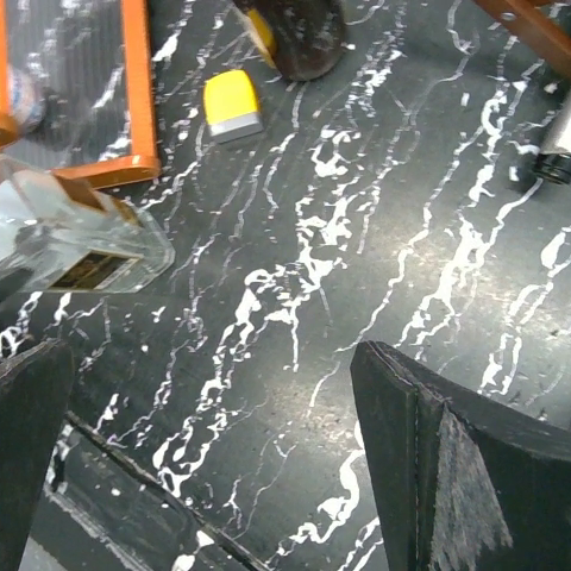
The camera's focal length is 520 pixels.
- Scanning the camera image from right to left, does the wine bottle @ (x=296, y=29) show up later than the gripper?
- no
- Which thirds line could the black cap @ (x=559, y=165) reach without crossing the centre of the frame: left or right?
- right
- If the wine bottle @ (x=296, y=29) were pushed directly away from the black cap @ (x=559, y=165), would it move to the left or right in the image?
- left
